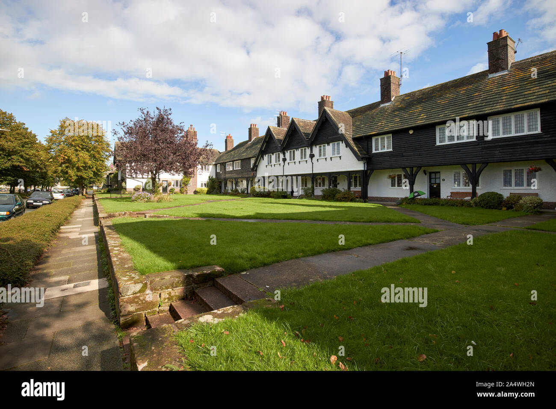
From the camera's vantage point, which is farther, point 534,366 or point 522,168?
point 522,168

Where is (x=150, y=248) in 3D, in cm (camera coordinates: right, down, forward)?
(-326, 113, 732)

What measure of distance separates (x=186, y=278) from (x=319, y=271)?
253cm

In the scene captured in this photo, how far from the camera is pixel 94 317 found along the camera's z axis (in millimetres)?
4781

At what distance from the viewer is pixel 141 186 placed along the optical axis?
5278 cm

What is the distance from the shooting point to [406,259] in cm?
625

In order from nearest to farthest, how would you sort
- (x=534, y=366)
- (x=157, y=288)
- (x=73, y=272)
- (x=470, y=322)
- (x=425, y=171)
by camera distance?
(x=534, y=366)
(x=470, y=322)
(x=157, y=288)
(x=73, y=272)
(x=425, y=171)

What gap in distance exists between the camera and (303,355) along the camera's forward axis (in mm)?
2785

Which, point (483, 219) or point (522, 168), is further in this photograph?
point (522, 168)

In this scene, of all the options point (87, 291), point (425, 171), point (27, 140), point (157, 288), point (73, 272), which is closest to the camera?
point (157, 288)

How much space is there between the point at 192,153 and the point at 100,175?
103ft

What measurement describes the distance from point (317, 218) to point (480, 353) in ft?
36.1

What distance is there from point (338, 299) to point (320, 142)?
29.0m

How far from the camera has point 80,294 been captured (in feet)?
19.0

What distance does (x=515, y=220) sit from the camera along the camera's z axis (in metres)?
13.2

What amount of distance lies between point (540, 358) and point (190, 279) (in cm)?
471

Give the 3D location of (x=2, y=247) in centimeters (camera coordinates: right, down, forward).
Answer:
(-697, 109, 726)

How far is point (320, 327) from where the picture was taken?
3.30m

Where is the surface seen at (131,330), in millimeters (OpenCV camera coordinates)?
(-2207, 1891, 4324)

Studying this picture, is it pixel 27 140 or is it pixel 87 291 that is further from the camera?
pixel 27 140

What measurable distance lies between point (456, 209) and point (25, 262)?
20470 millimetres

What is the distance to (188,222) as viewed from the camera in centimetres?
1216

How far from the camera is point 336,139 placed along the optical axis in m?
29.5
